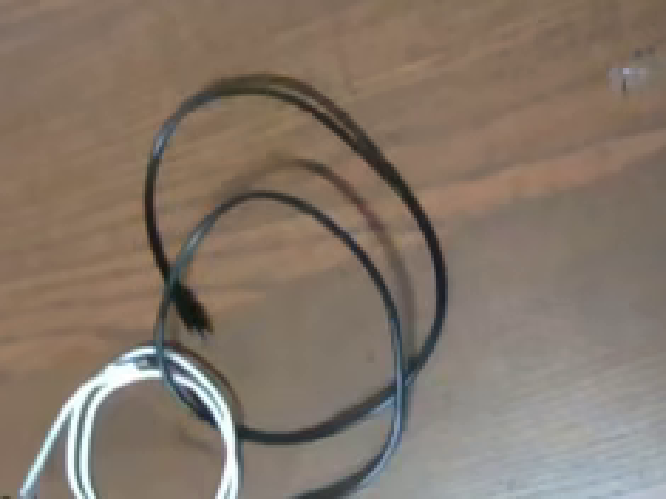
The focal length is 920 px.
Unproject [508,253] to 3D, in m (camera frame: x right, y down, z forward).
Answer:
(0.087, 0.002, 0.447)

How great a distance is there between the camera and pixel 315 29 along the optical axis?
48.8cm

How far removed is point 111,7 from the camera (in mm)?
533

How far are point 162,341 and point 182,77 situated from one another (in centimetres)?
14.2

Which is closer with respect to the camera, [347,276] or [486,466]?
[486,466]

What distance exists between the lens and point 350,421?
1.562 feet

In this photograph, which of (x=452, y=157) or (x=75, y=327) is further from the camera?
(x=75, y=327)

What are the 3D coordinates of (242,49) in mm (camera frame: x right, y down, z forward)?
(-46, -106, 503)

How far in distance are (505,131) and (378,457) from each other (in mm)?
177

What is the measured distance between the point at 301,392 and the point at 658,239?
19.8 cm

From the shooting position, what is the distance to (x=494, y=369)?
44.9 cm

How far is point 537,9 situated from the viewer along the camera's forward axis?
44.5 cm

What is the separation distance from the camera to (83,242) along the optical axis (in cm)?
53.6

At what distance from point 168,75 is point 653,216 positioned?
270mm

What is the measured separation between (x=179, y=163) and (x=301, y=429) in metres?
0.16

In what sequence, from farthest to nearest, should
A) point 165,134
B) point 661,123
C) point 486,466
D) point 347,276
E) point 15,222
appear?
1. point 15,222
2. point 165,134
3. point 347,276
4. point 486,466
5. point 661,123

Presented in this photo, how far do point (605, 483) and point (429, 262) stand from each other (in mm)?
138

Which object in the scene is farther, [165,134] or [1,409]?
[1,409]

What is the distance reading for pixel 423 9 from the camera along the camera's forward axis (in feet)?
1.53

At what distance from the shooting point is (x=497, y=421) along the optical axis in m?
0.45

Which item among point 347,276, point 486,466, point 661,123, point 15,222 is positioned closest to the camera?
point 661,123

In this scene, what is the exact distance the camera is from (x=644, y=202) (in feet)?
1.39

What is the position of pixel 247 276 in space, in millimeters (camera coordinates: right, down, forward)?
(-42, 14, 499)
